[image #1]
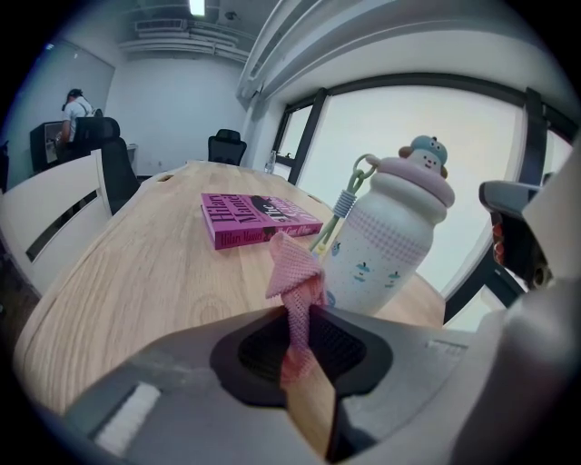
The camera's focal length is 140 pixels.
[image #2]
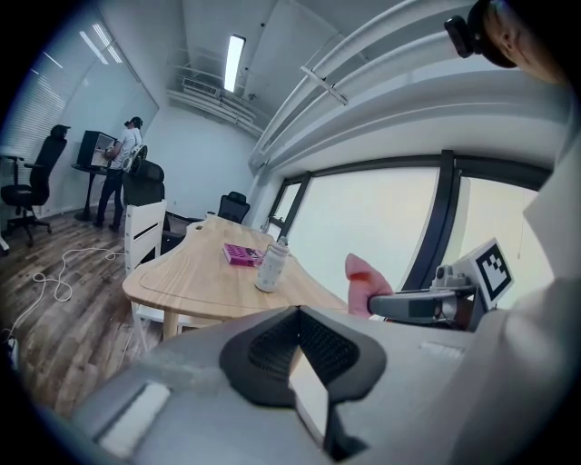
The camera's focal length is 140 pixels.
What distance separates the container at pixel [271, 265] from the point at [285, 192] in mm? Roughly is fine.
2359
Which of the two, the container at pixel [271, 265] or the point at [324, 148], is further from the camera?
point at [324, 148]
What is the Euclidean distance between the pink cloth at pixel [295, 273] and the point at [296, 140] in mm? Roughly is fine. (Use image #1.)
1891
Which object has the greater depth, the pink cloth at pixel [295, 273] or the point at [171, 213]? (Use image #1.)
point at [171, 213]
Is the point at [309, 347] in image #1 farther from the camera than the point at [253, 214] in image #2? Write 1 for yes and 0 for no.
0
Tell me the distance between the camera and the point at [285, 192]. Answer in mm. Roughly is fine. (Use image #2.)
2585
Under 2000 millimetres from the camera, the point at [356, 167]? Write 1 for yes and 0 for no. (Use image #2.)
1
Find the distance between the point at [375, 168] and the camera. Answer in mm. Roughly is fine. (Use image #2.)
1044
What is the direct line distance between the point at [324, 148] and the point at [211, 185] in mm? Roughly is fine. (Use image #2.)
2916
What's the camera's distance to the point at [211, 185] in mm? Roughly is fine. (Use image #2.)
2923
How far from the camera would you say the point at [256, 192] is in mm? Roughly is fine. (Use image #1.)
492
